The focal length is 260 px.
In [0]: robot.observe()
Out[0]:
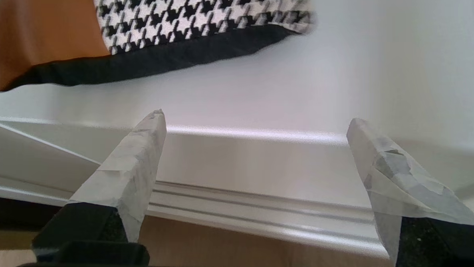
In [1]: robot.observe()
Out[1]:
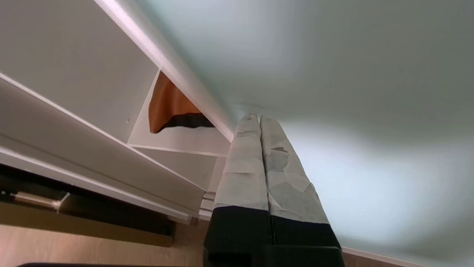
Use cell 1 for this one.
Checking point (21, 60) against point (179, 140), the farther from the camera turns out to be point (179, 140).
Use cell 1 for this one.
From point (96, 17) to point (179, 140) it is 30.6 cm.
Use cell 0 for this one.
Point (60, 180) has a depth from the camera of 58.7 cm.
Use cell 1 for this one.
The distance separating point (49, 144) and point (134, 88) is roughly 22.4 cm.
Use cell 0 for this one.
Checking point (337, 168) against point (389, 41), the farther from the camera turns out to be point (337, 168).
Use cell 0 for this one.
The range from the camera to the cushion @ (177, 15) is 25.5 cm.
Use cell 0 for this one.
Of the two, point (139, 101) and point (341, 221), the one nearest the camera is point (139, 101).
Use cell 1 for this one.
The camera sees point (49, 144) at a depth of 48.3 cm.
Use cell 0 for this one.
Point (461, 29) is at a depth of 25.1 cm.
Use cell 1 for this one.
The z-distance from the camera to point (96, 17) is 52.9 cm.
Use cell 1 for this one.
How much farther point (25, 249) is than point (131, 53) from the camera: 76.5 cm.
